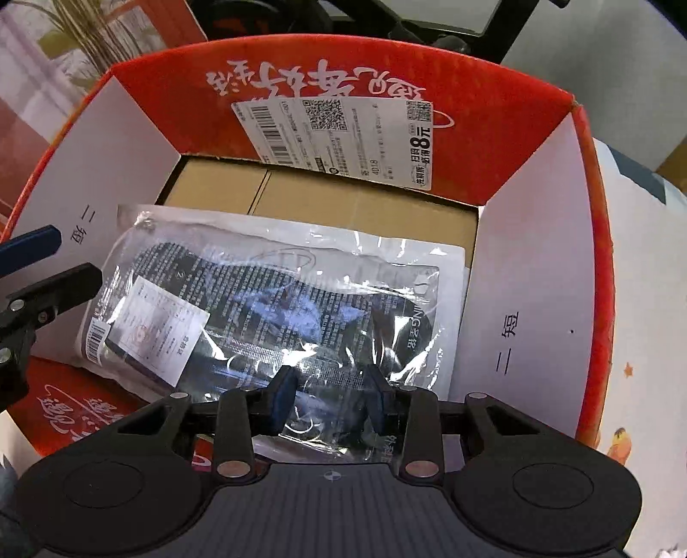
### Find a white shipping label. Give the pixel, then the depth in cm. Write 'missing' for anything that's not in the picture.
(335,137), 18.7 cm

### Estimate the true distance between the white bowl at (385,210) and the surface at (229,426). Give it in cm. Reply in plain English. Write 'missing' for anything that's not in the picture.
missing

